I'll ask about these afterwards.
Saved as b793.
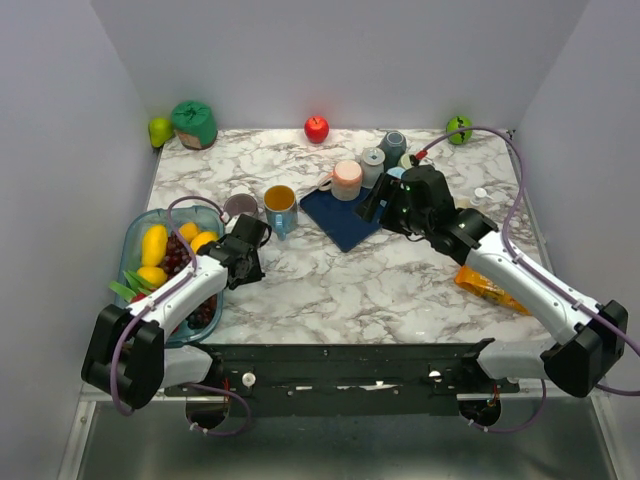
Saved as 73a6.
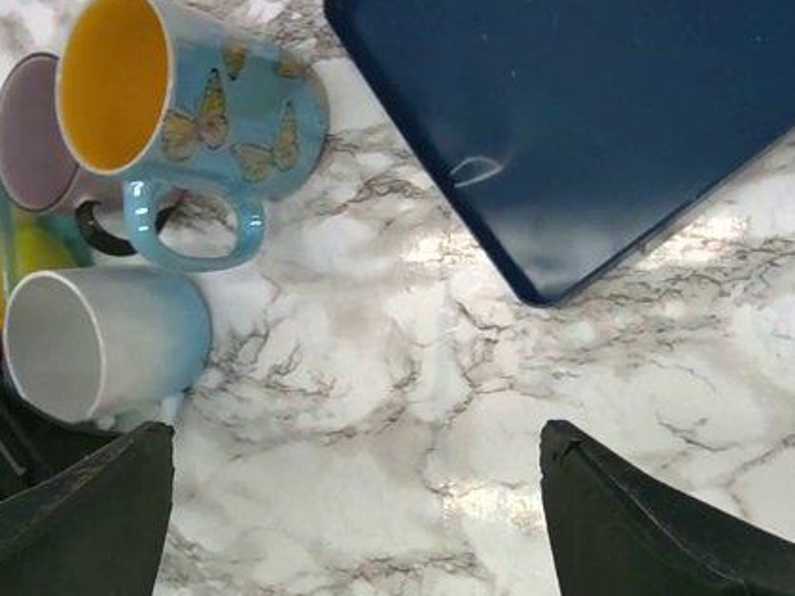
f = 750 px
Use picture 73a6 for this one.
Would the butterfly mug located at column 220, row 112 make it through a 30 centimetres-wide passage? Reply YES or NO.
YES
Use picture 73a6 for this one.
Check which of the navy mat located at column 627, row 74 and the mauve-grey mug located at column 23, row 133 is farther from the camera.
the mauve-grey mug
